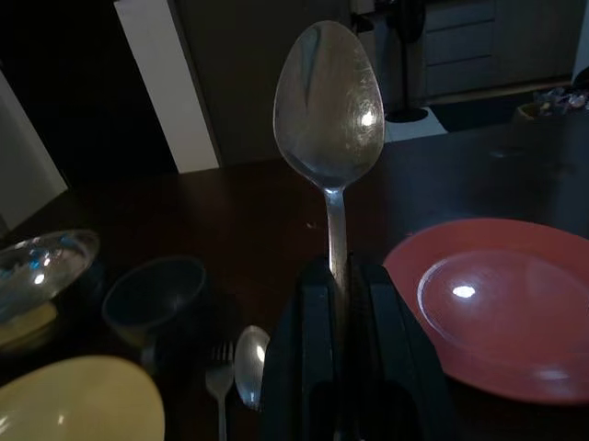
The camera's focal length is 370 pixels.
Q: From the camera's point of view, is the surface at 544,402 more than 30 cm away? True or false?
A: False.
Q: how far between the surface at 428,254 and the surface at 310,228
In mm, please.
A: 159 mm.
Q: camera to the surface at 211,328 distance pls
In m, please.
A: 0.339 m.
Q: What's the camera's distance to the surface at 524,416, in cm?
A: 23.5 cm.
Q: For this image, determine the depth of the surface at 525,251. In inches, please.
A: 14.3 in.
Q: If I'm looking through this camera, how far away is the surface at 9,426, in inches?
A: 11.1 in.
